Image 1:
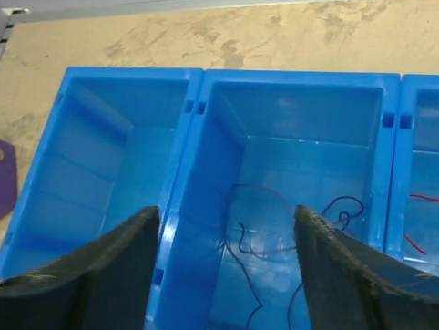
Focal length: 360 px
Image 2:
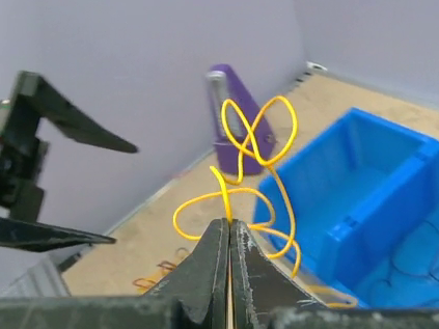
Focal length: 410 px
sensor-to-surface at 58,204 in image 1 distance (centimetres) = 35
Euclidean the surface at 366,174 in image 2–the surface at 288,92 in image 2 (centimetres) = 34
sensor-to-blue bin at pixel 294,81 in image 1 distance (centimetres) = 27
